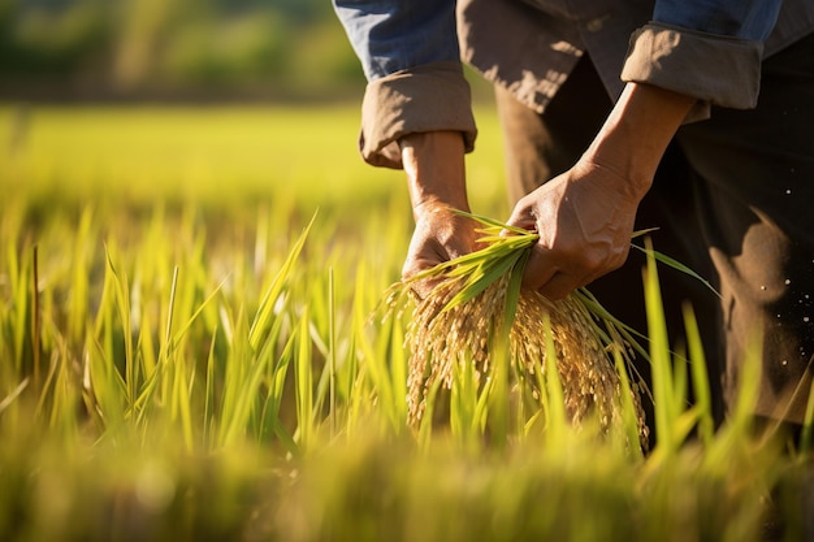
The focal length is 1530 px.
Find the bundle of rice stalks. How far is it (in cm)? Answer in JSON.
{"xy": [518, 335], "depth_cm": 142.1}
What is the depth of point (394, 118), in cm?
151.1
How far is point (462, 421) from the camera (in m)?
1.33
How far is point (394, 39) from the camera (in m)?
1.54
